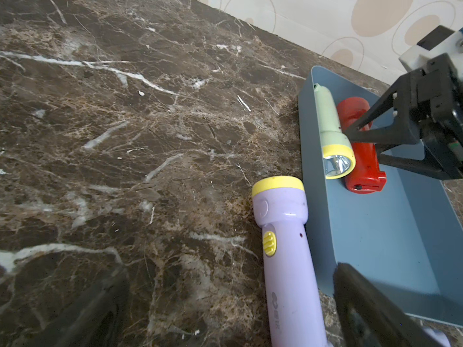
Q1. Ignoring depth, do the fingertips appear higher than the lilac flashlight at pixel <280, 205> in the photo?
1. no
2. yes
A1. 1

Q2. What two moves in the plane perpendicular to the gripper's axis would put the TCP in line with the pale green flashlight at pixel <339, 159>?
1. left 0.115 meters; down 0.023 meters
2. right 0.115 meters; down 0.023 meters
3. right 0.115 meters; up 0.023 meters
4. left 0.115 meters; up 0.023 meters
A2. 2

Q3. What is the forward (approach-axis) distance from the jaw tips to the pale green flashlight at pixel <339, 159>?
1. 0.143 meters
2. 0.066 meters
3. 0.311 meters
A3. 1

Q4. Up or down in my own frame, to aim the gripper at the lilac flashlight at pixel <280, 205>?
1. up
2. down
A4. 2

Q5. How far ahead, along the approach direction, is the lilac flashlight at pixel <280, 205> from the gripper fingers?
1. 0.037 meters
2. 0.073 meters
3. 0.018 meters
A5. 2

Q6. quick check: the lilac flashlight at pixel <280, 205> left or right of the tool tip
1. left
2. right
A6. 2

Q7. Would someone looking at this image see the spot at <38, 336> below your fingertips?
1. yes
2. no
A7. 1

